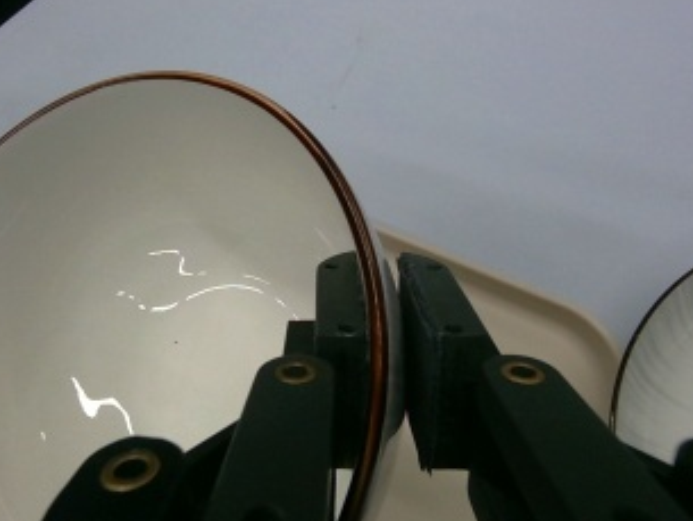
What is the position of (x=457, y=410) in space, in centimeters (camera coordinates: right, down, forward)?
(1.7, 2.2, 7.4)

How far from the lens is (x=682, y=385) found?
0.166 metres

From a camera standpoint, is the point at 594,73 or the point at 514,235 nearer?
the point at 514,235

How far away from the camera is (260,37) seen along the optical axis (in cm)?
35.3

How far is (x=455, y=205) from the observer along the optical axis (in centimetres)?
24.3

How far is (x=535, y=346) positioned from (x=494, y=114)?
13.3 cm

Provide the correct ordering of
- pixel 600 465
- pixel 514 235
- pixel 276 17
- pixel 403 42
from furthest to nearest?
pixel 276 17
pixel 403 42
pixel 514 235
pixel 600 465

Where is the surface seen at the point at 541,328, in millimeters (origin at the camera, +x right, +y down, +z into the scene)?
(79, 28, 200)

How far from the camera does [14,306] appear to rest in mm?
136

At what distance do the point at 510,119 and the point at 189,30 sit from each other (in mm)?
259

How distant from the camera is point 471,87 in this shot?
0.283 metres

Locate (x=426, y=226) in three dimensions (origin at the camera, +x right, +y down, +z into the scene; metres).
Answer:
(0.038, -0.016, 0.239)

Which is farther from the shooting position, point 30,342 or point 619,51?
point 619,51

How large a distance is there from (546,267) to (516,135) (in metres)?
0.080

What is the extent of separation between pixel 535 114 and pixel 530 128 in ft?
0.034

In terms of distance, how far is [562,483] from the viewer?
50 millimetres

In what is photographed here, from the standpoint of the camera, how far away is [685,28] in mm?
274

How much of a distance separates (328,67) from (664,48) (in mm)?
191

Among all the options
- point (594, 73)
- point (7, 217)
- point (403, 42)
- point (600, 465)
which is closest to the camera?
point (600, 465)

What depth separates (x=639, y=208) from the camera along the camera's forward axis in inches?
8.75

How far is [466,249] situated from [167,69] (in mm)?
261

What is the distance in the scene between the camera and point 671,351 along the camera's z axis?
167 mm

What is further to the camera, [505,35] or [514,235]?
[505,35]
